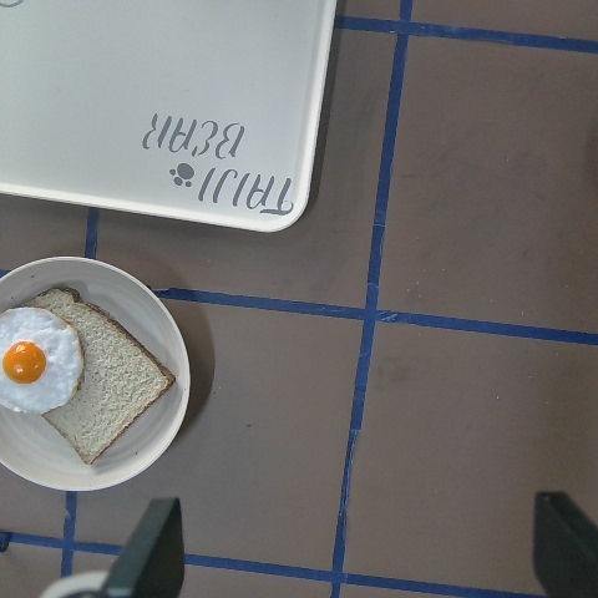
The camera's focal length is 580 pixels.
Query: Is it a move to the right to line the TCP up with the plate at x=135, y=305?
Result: no
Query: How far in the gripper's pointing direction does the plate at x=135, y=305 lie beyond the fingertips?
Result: 33.7 centimeters
